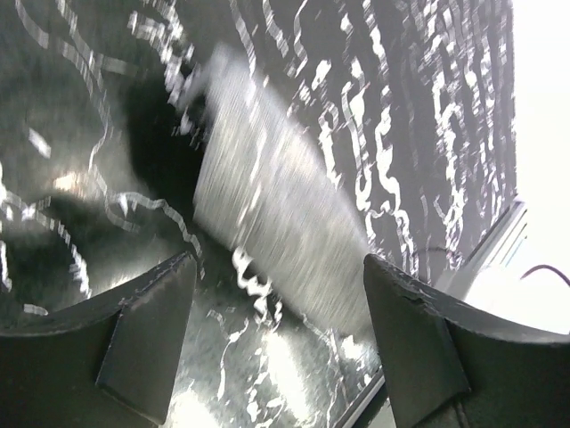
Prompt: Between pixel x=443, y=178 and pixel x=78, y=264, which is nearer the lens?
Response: pixel x=78, y=264

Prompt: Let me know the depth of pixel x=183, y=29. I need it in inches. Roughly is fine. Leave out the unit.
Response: 7

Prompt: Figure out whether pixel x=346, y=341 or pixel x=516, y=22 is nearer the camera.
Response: pixel x=346, y=341

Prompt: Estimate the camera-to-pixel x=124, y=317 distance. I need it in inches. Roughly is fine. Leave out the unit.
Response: 3

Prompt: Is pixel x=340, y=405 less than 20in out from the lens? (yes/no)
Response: yes

